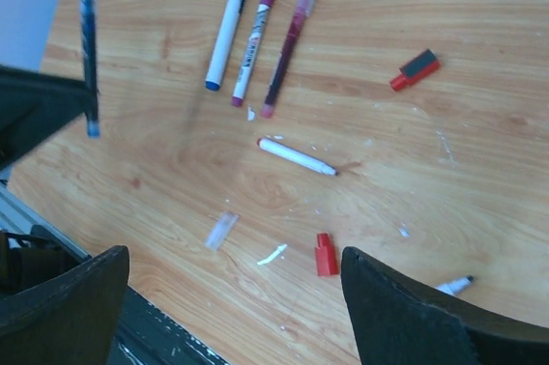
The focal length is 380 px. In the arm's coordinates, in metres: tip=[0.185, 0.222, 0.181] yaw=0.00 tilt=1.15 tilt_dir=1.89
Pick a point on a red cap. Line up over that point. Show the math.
Red cap: at (325, 254)
Going straight down, the gripper lands at: (359, 263)
Error right in the image ≈ -0.022 m
Error up in the image ≈ 0.007 m
Image right, in the arm's axes = (cos(yaw), sin(yaw)) = (cos(0.00), sin(0.00)) = (1.000, 0.000)
Image up, in the arm's axes = (-sin(yaw), cos(yaw)) = (0.000, 1.000)
Move = error right * image right + error up * image up = -0.022 * (1.000, 0.000) + 0.007 * (0.000, 1.000) = (-0.022, 0.007) m
Goal = tip + move = (0.185, 0.222) + (-0.022, 0.007) = (0.163, 0.229) m
Distance to move = sqrt((-0.022)^2 + 0.007^2) = 0.023 m
Lined up before the move (within 0.02 m)? 0.023 >= 0.02, so no
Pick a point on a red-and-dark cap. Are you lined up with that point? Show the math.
Red-and-dark cap: at (414, 70)
Going straight down, the gripper lands at: (359, 263)
Error right in the image ≈ 0.053 m
Error up in the image ≈ 0.136 m
Image right, in the arm's axes = (cos(yaw), sin(yaw)) = (cos(0.00), sin(0.00)) = (1.000, 0.000)
Image up, in the arm's axes = (-sin(yaw), cos(yaw)) = (0.000, 1.000)
Move = error right * image right + error up * image up = 0.053 * (1.000, 0.000) + 0.136 * (0.000, 1.000) = (0.053, 0.136) m
Goal = tip + move = (0.185, 0.222) + (0.053, 0.136) = (0.238, 0.358) m
Distance to move = sqrt(0.053^2 + 0.136^2) = 0.146 m
Lined up (within 0.02 m)? 0.146 >= 0.02, so no
